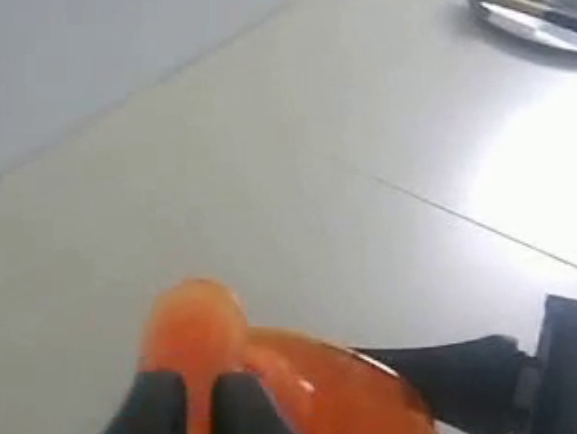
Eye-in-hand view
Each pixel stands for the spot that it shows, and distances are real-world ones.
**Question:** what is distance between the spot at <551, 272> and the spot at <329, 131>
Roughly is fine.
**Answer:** roughly 23 centimetres

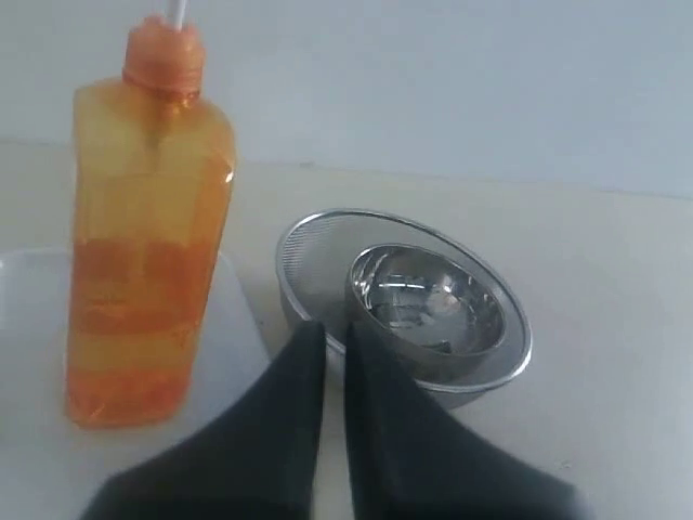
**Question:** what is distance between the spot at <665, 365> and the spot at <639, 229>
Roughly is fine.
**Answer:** roughly 38 centimetres

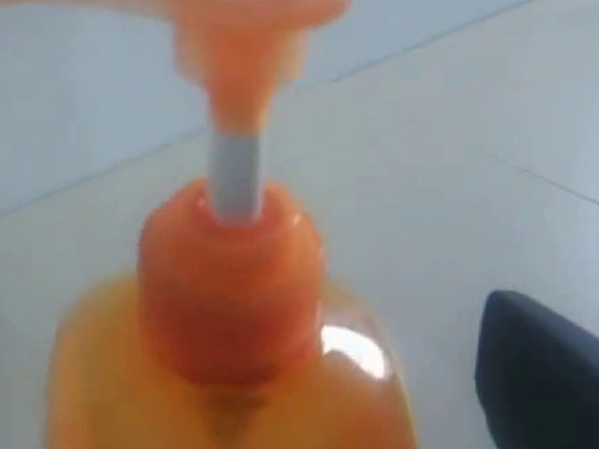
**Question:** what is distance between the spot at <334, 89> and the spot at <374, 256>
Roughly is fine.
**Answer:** roughly 25 centimetres

